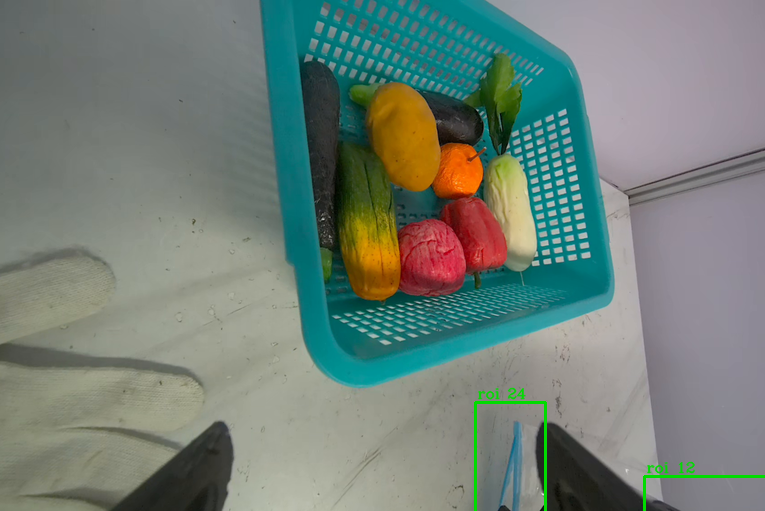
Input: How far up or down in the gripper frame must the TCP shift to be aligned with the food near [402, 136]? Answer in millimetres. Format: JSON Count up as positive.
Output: {"up_mm": 65}
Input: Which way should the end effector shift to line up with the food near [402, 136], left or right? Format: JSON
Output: {"estimate": "right"}
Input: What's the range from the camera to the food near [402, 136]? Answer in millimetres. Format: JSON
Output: {"estimate_mm": 250}
